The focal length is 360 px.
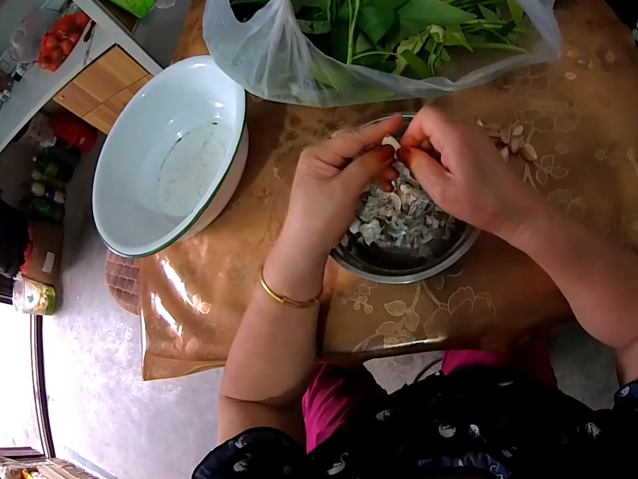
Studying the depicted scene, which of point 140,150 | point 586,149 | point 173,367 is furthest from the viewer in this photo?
point 140,150

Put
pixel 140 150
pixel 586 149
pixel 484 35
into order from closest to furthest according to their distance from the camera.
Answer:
pixel 586 149 → pixel 484 35 → pixel 140 150

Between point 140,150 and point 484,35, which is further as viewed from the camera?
point 140,150

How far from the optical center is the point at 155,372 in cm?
48.4

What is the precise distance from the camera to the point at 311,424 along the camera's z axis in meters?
0.58

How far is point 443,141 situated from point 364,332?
21.8 cm

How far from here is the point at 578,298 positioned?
24.1cm

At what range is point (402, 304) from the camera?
362 millimetres

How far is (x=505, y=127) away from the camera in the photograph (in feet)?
1.16

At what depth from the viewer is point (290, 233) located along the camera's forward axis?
0.30 m

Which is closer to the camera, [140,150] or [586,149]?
[586,149]

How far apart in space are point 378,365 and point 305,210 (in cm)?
95.6

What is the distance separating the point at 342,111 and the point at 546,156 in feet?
0.86

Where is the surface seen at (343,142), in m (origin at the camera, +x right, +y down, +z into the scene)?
(0.019, -0.078, 0.278)

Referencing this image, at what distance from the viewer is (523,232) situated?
0.774 ft

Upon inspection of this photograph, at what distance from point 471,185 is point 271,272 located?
183 mm

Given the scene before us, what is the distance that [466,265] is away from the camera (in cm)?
34.6

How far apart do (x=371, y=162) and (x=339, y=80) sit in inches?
3.17

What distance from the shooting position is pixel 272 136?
0.48 metres

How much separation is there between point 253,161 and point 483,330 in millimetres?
359

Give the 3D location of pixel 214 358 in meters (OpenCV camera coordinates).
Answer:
(-0.142, 0.159, 0.444)

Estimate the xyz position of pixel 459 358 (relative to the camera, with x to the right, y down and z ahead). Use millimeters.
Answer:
(213, 187, 501)
